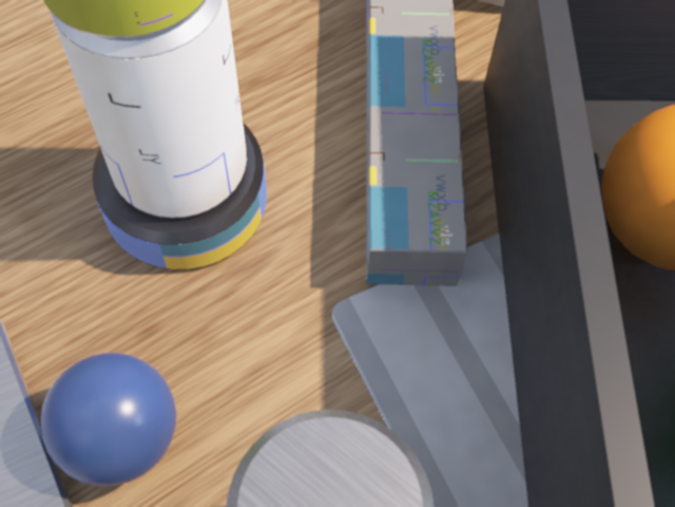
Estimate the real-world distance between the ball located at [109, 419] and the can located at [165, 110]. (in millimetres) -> 126 mm
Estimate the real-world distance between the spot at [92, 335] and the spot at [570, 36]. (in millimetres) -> 261 mm
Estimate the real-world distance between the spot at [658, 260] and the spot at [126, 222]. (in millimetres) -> 253 mm
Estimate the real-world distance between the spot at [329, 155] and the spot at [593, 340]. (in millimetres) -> 218 mm
